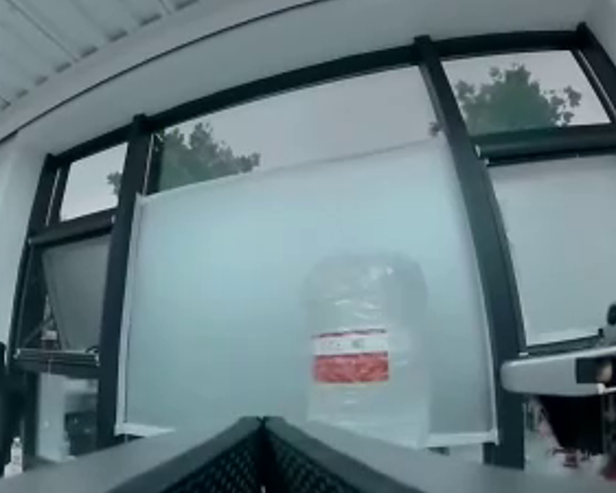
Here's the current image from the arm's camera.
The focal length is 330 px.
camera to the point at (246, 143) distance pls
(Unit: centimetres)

Approximately 164.2 centimetres.

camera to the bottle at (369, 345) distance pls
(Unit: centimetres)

Approximately 61.3 centimetres.

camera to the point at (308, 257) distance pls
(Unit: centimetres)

Approximately 137.4 centimetres.

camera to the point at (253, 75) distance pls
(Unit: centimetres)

Approximately 163.2 centimetres.

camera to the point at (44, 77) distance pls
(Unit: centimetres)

Approximately 154.5 centimetres.

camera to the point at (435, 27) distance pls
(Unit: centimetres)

Approximately 143.8 centimetres.

